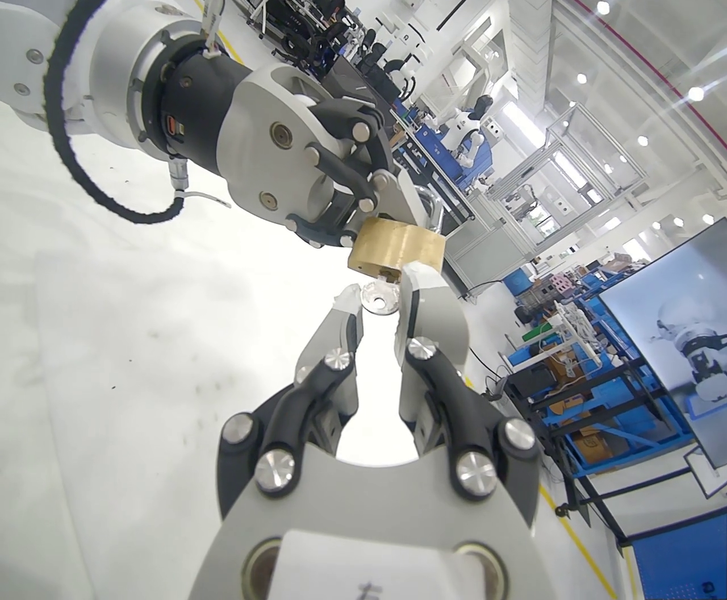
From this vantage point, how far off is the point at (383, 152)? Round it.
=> Around 14 centimetres
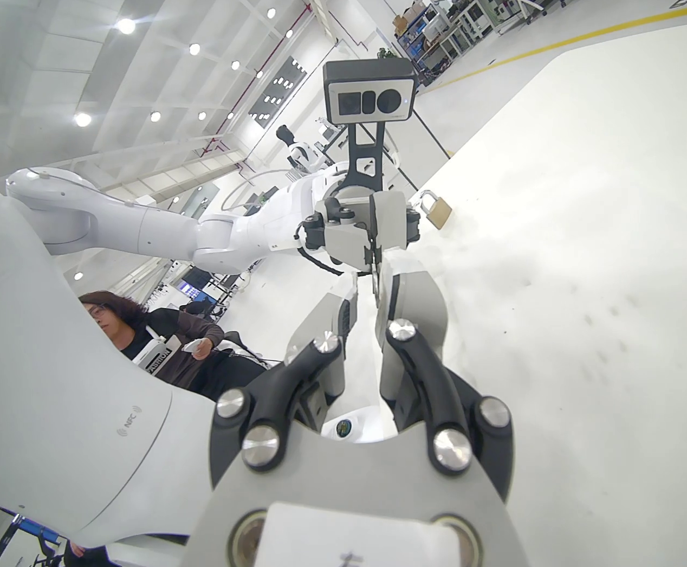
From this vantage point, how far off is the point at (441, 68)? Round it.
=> Around 471 centimetres
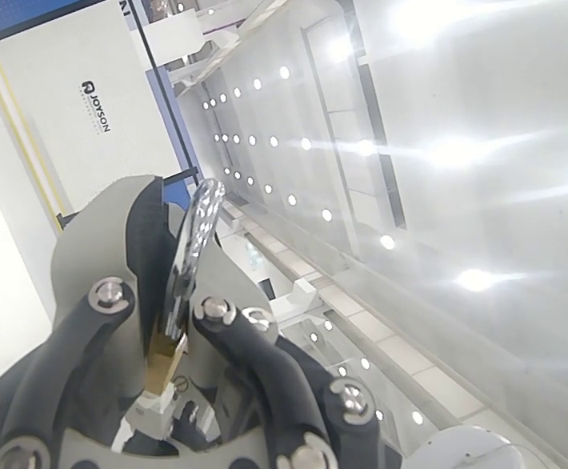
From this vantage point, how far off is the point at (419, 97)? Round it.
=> Around 651 centimetres
